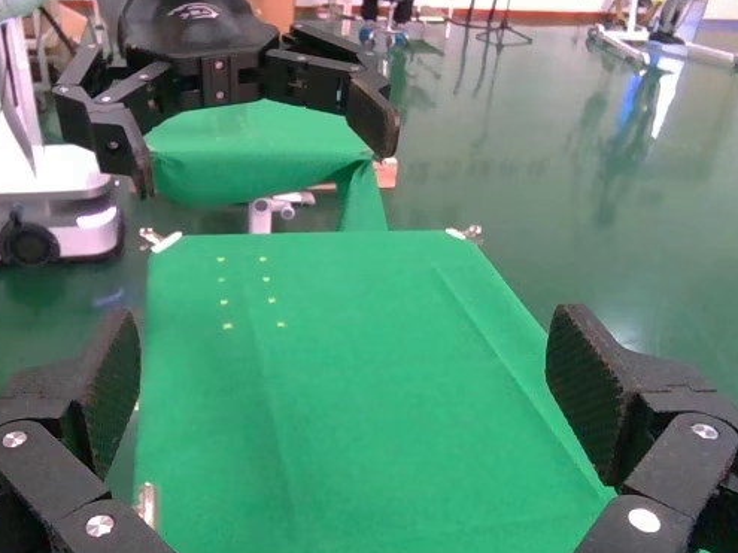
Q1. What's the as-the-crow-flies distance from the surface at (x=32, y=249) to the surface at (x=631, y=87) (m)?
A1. ~3.28 m

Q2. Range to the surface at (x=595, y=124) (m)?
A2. ~3.24 m

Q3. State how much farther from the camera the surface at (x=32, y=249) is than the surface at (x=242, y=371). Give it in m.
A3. ~0.98 m

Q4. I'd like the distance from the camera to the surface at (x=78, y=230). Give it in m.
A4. ~1.84 m

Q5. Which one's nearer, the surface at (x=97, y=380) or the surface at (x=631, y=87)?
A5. the surface at (x=97, y=380)

